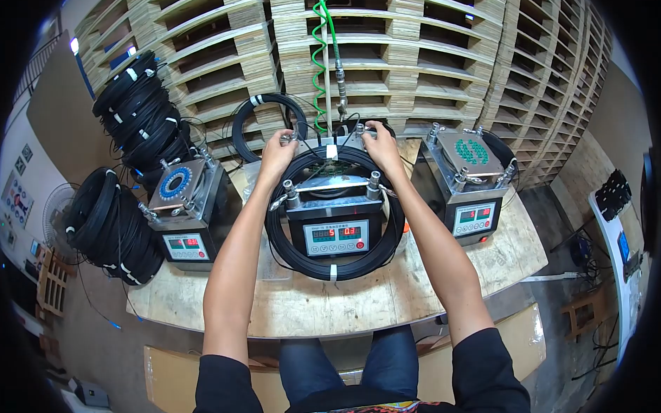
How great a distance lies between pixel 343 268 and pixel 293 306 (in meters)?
0.193

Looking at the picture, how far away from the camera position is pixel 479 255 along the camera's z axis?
586mm

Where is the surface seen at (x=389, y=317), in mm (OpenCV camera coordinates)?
(161, 305, 523)

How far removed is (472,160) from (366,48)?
2.853 ft

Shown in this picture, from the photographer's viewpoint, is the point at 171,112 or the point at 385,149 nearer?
the point at 385,149

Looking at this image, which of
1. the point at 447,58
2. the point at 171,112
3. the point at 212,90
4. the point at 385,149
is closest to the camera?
the point at 385,149

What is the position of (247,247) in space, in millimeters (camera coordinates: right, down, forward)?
(-131, 65, 321)

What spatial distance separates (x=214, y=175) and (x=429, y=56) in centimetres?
115.7

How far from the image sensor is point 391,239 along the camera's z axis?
1.564 ft

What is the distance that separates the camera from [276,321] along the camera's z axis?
1.727 ft

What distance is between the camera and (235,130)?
810 millimetres

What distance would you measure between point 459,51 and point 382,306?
104.9cm

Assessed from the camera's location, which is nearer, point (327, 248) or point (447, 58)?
point (327, 248)

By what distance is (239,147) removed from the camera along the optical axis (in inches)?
32.76

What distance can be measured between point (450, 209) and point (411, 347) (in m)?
0.430

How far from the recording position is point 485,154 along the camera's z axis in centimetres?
46.8

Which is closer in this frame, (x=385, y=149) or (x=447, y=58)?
(x=385, y=149)

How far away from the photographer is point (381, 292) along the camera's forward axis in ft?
1.850

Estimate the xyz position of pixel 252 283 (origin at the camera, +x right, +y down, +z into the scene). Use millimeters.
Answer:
(-123, 122, 310)

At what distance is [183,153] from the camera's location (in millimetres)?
706

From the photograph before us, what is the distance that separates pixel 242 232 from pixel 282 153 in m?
0.181

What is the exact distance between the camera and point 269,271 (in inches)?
23.75

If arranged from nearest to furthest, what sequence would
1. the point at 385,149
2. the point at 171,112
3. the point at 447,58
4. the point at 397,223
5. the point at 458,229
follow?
the point at 385,149, the point at 397,223, the point at 458,229, the point at 171,112, the point at 447,58
